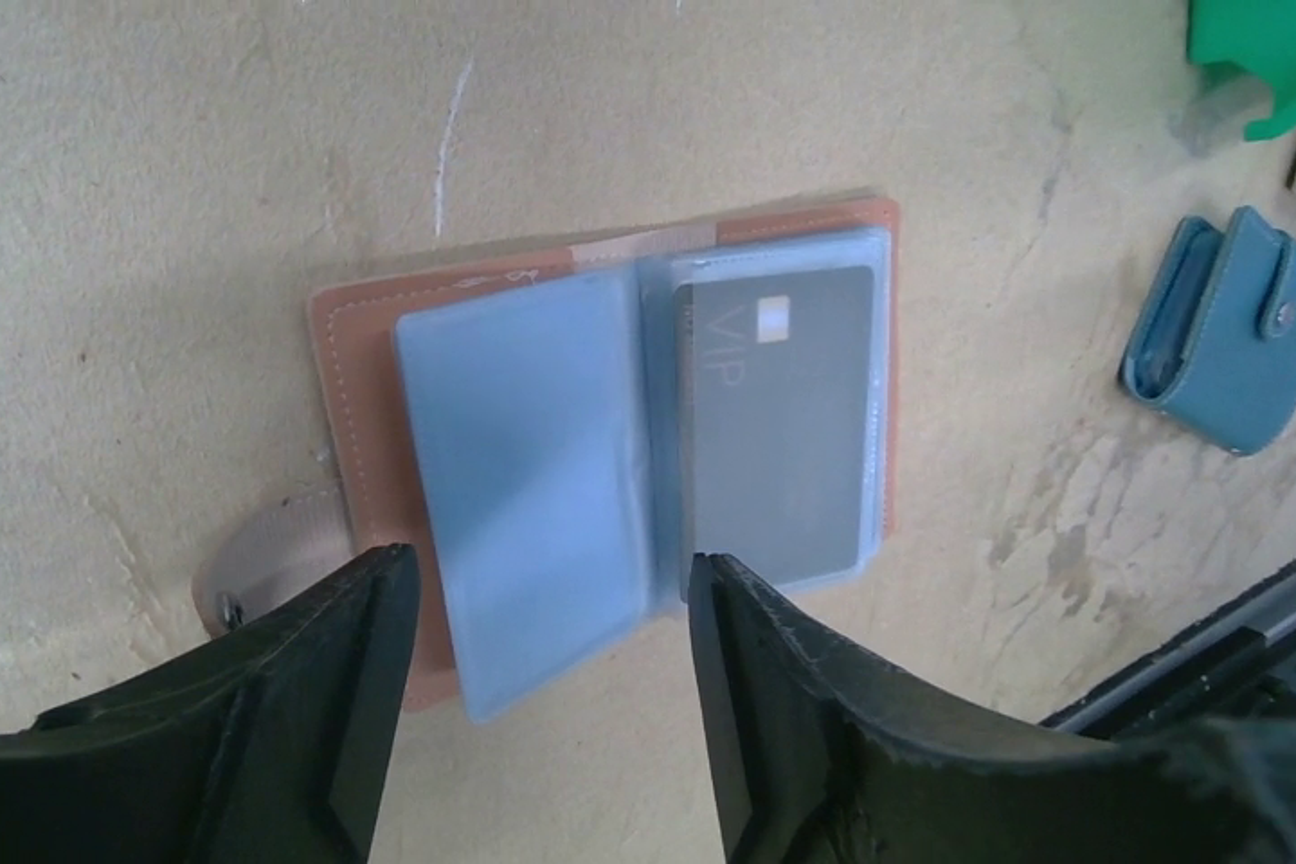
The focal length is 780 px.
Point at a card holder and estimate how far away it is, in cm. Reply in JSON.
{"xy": [1235, 323], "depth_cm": 29.2}
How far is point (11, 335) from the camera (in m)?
0.136
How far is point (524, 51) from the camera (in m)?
0.163
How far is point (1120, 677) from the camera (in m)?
0.373
